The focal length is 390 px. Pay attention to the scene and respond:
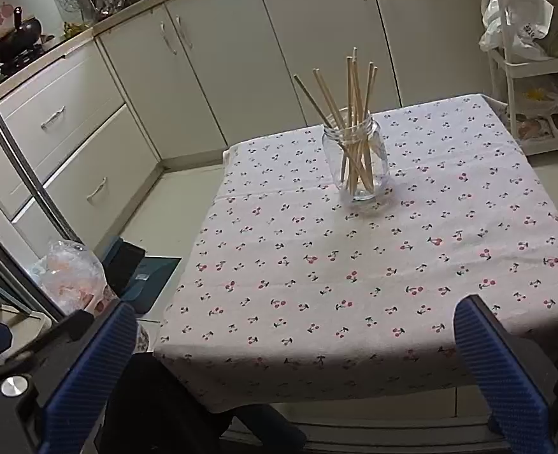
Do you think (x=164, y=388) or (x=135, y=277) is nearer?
(x=164, y=388)

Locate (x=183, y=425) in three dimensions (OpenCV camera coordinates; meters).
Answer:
(-0.112, 0.233, 0.409)

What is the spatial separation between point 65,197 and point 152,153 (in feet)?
1.826

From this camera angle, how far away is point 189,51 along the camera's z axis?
1371 millimetres

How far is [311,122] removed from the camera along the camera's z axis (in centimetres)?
147.6

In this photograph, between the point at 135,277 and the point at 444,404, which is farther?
the point at 135,277

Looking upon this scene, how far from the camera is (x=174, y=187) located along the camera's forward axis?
66.79 inches

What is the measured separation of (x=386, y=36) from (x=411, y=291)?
1045 mm

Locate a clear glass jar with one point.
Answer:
(357, 162)

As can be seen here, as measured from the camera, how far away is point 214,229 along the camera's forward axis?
0.618 m

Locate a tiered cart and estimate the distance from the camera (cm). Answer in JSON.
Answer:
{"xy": [541, 53], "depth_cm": 82.2}

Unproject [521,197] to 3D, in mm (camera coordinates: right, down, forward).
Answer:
(313, -33, 438)

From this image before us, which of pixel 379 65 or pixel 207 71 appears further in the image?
pixel 207 71

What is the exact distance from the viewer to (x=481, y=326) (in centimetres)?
9.6

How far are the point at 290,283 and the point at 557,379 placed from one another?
1.370ft

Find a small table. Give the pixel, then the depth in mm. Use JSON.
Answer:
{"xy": [420, 277], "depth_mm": 417}

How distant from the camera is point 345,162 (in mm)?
527

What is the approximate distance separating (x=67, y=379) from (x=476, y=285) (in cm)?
39.7

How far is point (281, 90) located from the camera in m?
1.409

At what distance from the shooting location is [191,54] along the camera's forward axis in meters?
1.379
